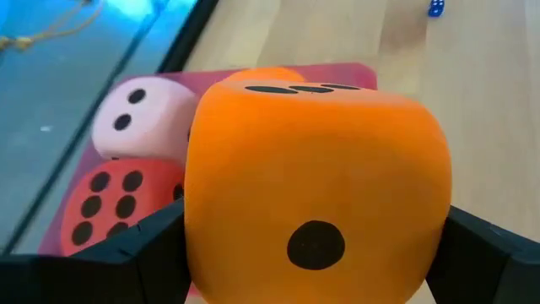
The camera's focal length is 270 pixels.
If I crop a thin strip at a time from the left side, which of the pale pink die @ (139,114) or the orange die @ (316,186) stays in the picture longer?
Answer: The orange die
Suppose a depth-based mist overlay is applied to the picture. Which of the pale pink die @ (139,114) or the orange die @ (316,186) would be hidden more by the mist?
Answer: The pale pink die
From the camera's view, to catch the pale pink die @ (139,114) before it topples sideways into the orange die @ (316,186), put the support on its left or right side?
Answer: Right
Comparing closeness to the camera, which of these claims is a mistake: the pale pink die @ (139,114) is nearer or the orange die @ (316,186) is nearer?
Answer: The pale pink die is nearer
